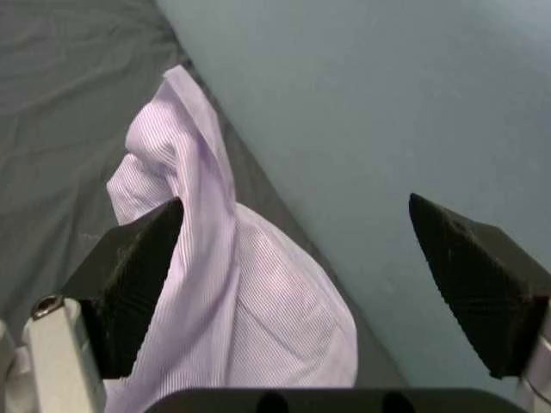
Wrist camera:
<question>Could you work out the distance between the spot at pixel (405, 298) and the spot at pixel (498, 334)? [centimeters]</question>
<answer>Approximately 38.3 cm</answer>
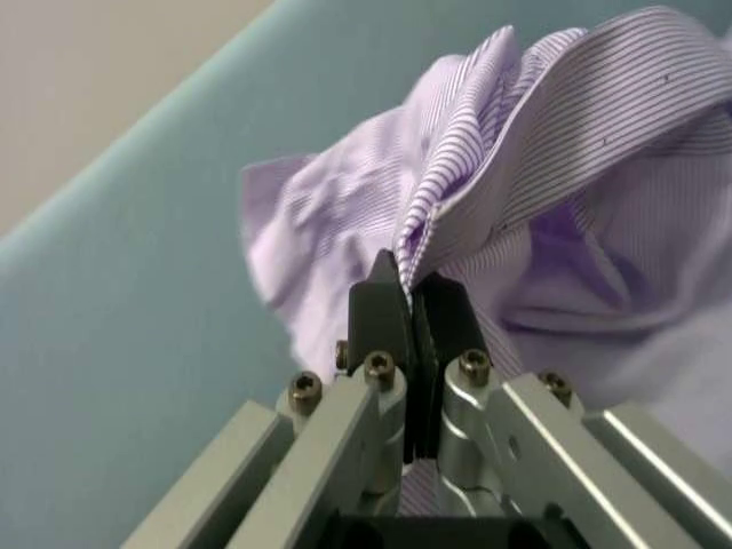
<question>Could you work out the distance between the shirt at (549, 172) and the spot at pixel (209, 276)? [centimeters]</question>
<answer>Approximately 47.0 cm</answer>
